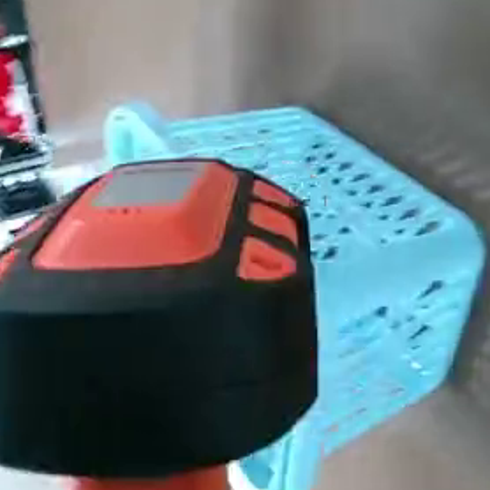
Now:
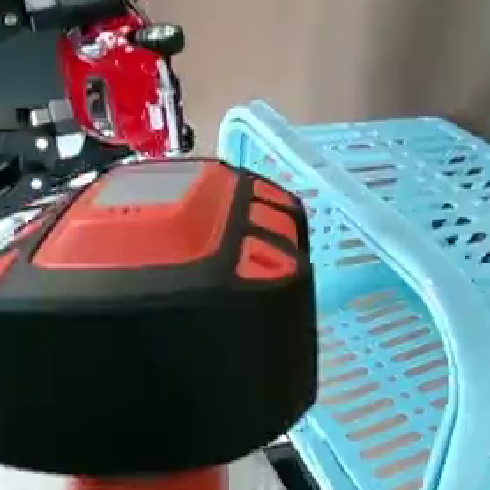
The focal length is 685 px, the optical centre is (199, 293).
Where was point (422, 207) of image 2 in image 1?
hidden
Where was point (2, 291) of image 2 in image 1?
moved
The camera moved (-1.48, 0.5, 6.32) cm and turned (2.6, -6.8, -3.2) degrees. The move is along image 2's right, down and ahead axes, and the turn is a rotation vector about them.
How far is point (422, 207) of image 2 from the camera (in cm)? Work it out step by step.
Same point in image 1: hidden, so can't triangulate
Depth ≈ 36.1 cm
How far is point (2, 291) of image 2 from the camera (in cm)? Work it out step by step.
Same point in image 1: it moved, so can't triangulate
Depth ≈ 11.2 cm
